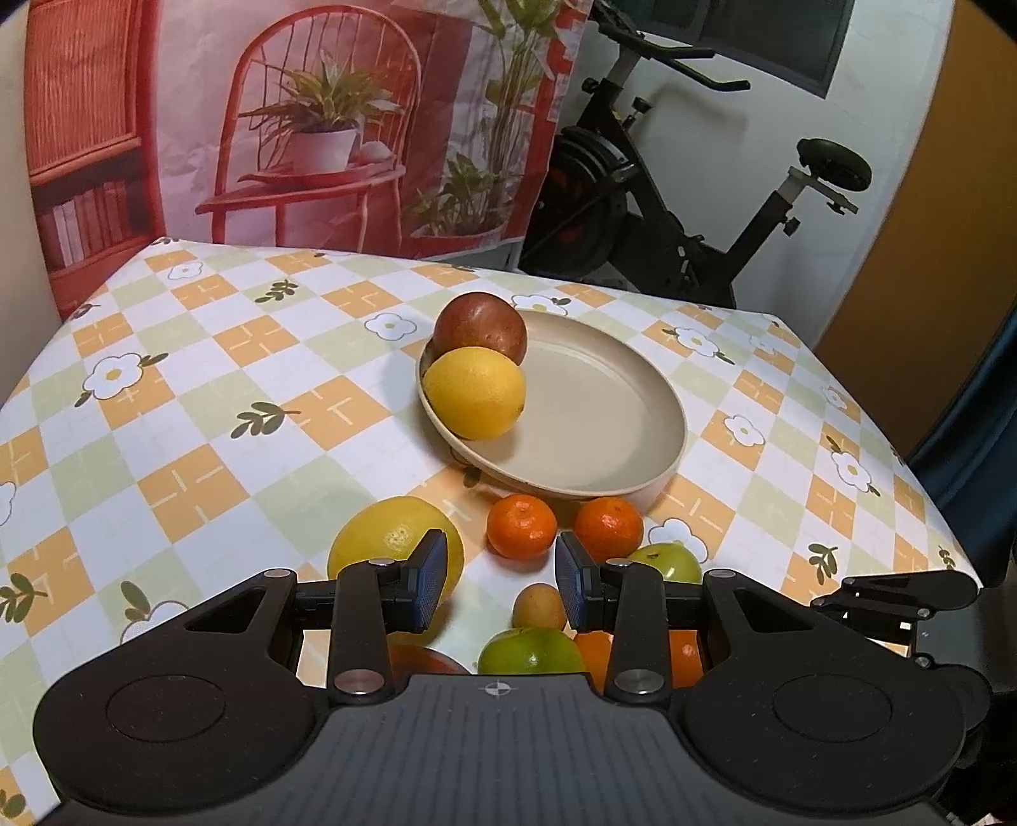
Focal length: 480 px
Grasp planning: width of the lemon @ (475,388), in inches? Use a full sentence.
The lemon @ (475,388) has a width of 2.3 in.

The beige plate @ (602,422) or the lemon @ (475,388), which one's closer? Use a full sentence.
Of the two, the lemon @ (475,388) and the beige plate @ (602,422), the one nearest the camera is the lemon.

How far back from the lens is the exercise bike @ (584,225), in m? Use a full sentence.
In this image, the depth of the exercise bike @ (584,225) is roughly 1.315 m.

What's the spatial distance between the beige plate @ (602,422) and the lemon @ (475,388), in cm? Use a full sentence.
Measured in 3D, the distance from the beige plate @ (602,422) to the lemon @ (475,388) is 11.5 cm.

